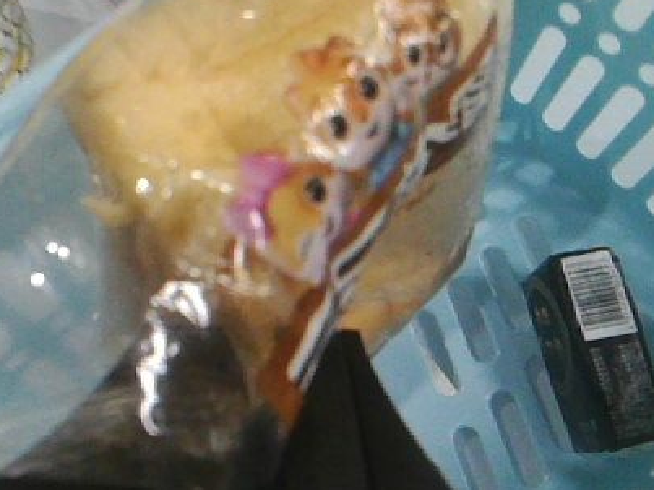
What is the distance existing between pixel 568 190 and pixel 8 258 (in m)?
0.304

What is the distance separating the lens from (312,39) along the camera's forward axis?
10.6cm

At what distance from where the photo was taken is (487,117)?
13.1 centimetres

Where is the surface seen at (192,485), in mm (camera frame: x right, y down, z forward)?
(-14, 25, 83)

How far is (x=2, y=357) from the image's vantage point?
12.1cm

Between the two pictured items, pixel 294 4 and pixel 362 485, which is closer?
pixel 362 485

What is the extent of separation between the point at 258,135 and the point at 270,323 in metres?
0.023

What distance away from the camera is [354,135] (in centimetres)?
10.1

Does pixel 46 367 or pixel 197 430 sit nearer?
pixel 197 430

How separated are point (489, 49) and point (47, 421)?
0.265ft

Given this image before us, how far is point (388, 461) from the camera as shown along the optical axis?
86 mm

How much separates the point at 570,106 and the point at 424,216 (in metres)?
0.240

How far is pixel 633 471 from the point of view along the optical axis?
1.076ft

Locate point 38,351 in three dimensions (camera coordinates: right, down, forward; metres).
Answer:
(-0.043, 0.016, 0.116)

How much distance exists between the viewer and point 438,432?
344 mm

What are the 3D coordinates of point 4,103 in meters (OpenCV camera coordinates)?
(-0.080, -0.035, 0.190)

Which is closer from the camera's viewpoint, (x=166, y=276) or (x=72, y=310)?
(x=166, y=276)

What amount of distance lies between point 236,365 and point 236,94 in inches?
1.40

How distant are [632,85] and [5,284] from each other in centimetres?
26.3

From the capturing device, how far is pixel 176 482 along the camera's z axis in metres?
0.083

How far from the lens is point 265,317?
0.092 m
